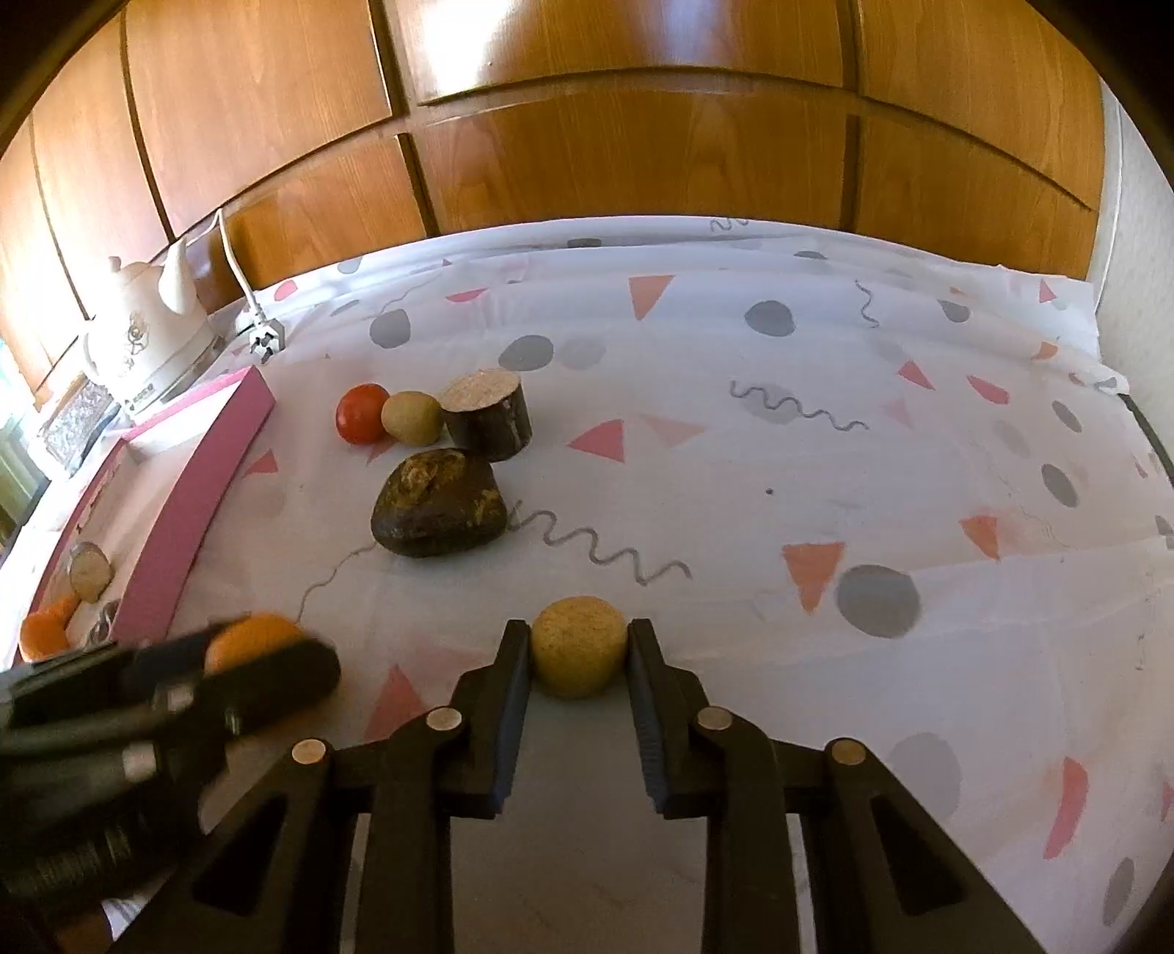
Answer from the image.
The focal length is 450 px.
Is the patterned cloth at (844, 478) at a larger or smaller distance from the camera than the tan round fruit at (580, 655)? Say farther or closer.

farther

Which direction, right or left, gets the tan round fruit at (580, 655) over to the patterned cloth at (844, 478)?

right

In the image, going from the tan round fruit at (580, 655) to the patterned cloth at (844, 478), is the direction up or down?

up

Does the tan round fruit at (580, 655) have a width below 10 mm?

no

